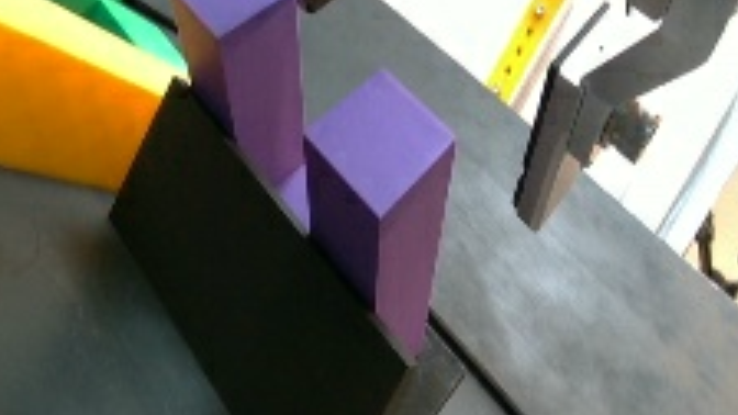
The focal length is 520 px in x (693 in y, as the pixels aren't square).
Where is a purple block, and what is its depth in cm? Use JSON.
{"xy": [380, 166], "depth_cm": 13.4}
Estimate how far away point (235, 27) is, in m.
0.16
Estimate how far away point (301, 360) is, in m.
0.15
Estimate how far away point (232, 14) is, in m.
0.16
